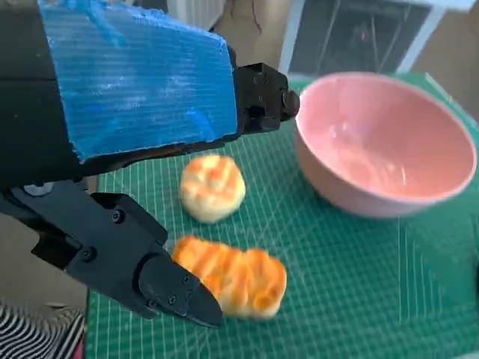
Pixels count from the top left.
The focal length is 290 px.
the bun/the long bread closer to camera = The long bread
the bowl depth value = 40.2 cm
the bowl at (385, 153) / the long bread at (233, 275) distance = 27.8 cm
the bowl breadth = 18.2 cm
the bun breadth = 7.4 cm
